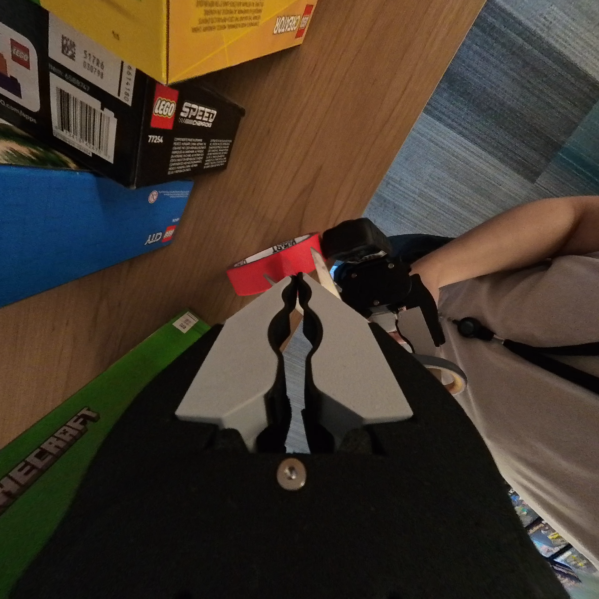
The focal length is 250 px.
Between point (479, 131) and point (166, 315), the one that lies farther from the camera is point (479, 131).
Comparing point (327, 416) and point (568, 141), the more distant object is point (568, 141).
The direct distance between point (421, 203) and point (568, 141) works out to 73.4 centimeters.
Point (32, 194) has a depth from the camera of 11.8 centimeters.
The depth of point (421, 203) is 135.8 centimeters.
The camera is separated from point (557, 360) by 27.2 centimeters.
